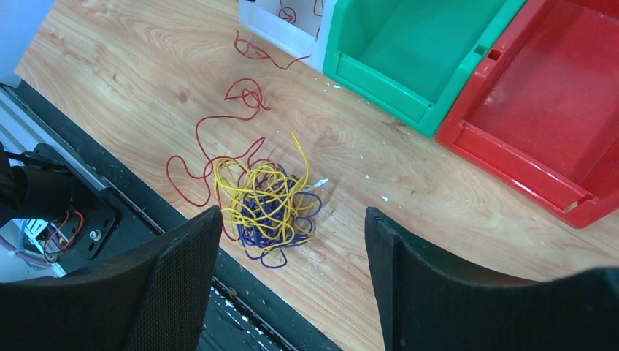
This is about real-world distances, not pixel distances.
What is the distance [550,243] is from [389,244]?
0.737 ft

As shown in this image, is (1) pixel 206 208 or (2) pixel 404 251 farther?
(1) pixel 206 208

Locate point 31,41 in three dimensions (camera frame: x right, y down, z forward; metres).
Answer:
(-0.477, -0.229, 0.539)

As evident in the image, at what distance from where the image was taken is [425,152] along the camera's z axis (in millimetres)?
290

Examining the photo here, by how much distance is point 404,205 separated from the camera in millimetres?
288

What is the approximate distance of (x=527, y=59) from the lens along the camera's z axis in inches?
10.81

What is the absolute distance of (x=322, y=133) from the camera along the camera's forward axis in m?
0.326

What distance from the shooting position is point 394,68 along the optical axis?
0.310 meters

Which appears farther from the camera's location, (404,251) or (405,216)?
(405,216)

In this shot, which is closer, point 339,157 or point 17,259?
point 339,157

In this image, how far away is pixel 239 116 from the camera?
36.2 cm

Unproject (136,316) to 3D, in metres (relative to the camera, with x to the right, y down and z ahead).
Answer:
(-0.039, 0.033, 0.071)

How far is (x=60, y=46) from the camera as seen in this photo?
49.2cm

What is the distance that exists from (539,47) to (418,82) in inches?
4.10

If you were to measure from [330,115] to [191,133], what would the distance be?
0.567 ft

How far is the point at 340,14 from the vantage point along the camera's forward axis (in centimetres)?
25.7

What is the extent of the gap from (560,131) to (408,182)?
12.8 cm

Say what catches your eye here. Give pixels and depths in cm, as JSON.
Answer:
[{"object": "red bin", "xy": [555, 109], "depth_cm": 26.1}]
